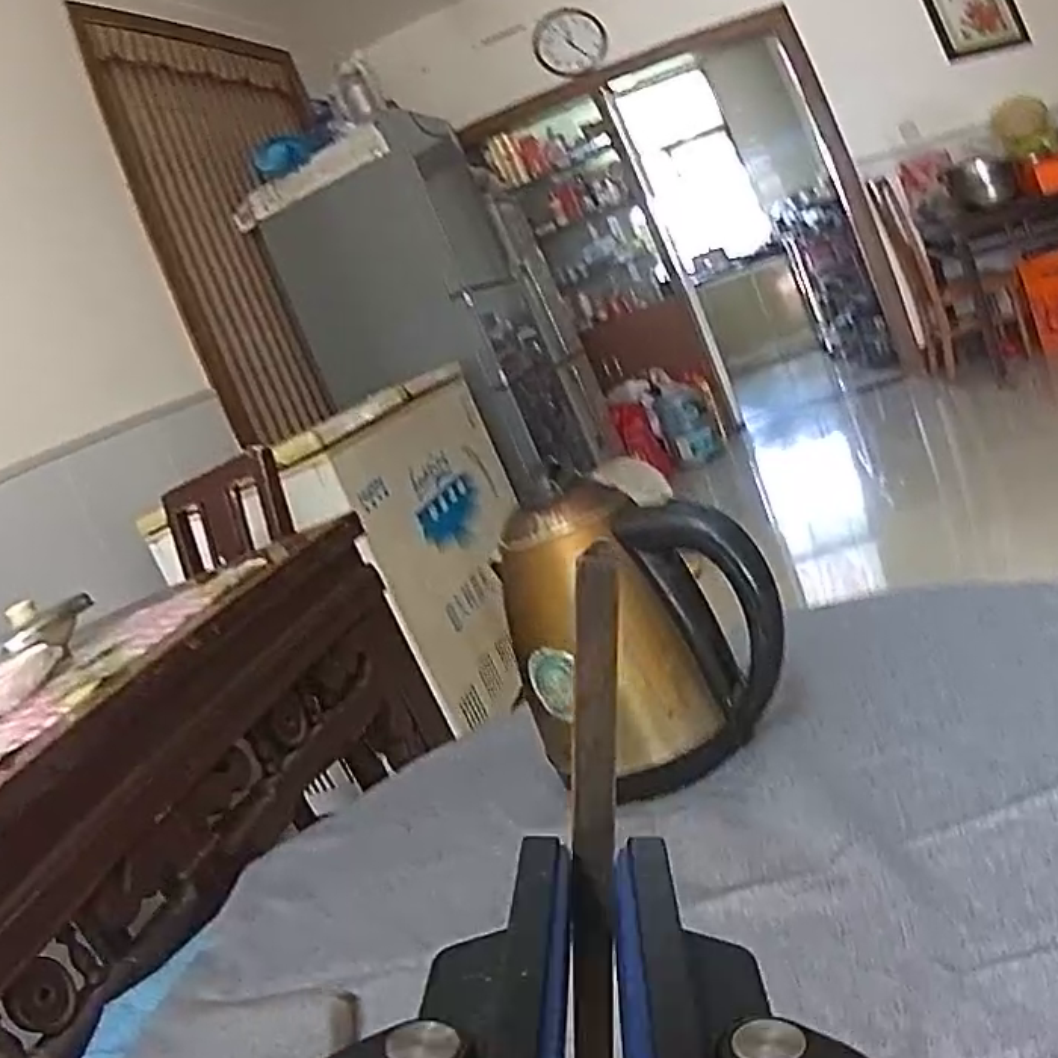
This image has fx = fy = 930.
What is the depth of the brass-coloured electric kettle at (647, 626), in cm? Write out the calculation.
Actual span ≈ 21.0 cm
Edge pixels: (612, 487), (687, 782)
Span in the image = √((687 - 612)² + (782 - 487)²) = 304 px
Depth = focal length × actual span / span in the image = 930 × 21.0 / 304 = 64.2 cm
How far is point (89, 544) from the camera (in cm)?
198.3
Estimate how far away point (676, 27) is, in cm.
395.2
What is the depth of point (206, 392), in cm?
256.3
